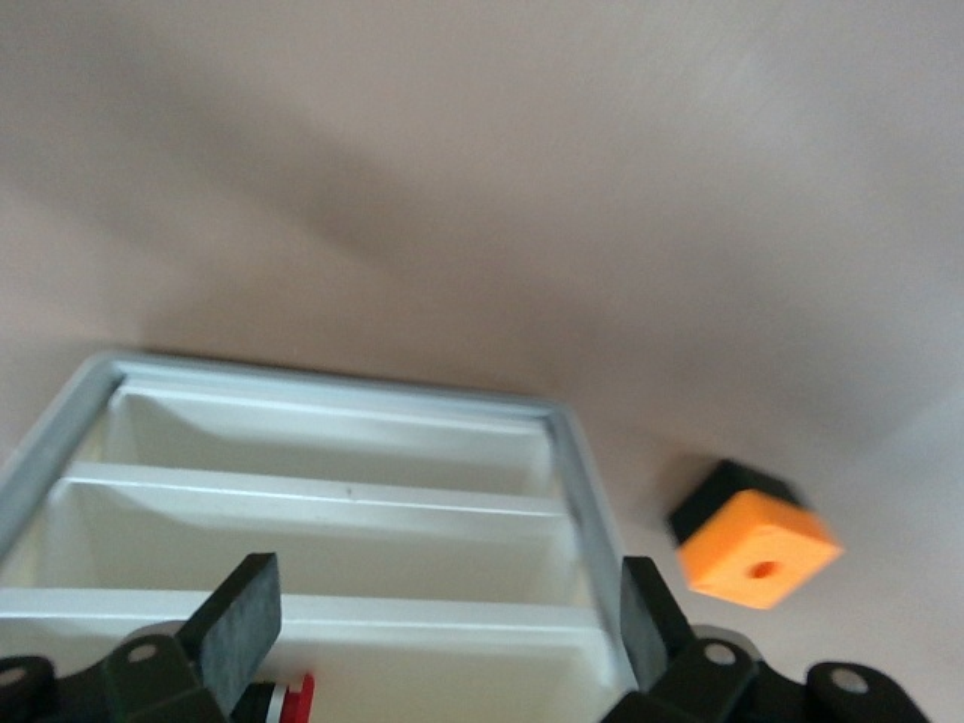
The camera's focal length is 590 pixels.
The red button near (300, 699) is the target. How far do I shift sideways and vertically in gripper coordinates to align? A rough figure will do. 3 in left; 3 in down.
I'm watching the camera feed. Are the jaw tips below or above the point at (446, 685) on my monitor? Above.
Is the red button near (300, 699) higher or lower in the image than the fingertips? Lower.
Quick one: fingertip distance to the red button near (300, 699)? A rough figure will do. About 5 in.
